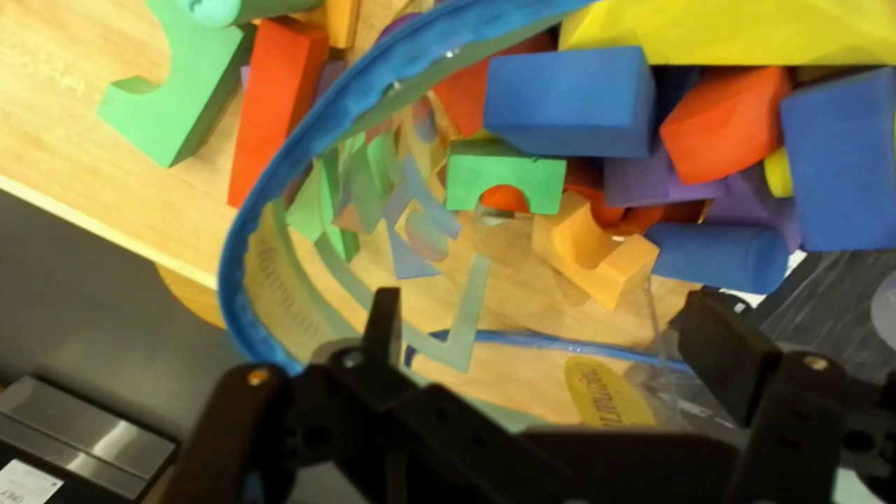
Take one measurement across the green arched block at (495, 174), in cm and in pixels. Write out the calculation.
Actual size ≈ 8.0 cm
Edge pixels: (445, 172), (564, 178)
Size in the image = √((564 - 445)² + (178 - 172)²) = 119 px
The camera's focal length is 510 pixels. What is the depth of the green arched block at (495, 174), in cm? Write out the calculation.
Distance from the camera = focal length × actual size / size in the image = 510 × 8.0 / 119 = 34.3 cm
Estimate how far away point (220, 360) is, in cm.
208.6
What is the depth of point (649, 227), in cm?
34.2
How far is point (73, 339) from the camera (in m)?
2.19
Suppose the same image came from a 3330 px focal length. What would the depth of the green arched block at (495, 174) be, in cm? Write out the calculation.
Distance from the camera = focal length × actual size / size in the image = 3330 × 8.0 / 119 = 223.9 cm
